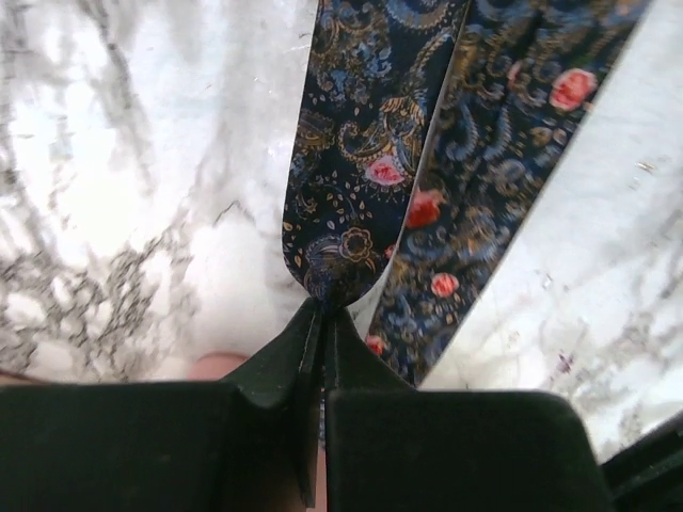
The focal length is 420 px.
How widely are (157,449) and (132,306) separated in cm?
21.3

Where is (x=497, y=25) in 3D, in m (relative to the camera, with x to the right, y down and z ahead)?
(0.044, -0.067, 0.118)

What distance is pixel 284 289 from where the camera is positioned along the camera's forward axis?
0.199 metres

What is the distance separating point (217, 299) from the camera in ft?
0.685

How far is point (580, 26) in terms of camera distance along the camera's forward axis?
0.376ft

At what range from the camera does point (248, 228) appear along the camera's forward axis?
7.05 inches

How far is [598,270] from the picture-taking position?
17.1 centimetres

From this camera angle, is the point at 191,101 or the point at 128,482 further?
the point at 191,101

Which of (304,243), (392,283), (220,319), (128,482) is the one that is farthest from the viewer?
(220,319)

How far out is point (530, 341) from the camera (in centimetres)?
20.2

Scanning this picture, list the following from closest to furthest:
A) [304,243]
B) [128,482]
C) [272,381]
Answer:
[128,482] → [272,381] → [304,243]

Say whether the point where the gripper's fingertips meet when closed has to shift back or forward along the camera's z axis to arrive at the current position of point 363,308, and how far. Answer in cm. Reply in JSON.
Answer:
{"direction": "forward", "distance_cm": 5.2}

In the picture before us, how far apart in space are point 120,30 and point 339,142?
8.6 centimetres

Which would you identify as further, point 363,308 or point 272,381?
point 363,308

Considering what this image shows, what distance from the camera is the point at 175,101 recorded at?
0.147 m

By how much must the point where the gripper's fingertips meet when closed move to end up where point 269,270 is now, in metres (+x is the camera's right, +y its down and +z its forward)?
(-0.028, -0.014, 0.043)

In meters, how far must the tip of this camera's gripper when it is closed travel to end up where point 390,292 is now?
0.048

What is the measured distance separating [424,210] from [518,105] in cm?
4.9

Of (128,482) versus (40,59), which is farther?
(40,59)

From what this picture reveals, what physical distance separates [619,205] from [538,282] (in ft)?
0.143

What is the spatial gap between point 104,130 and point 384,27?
11.6 cm

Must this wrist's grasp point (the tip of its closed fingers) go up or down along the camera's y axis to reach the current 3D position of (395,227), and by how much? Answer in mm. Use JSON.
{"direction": "up", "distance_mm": 28}

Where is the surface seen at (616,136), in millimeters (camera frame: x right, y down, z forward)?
(90, -41, 137)

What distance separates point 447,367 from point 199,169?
0.156 meters

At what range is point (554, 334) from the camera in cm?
19.7

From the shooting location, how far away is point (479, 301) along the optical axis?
0.621ft

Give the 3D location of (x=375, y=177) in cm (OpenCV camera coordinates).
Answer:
(0.9, -2.3, 11.6)
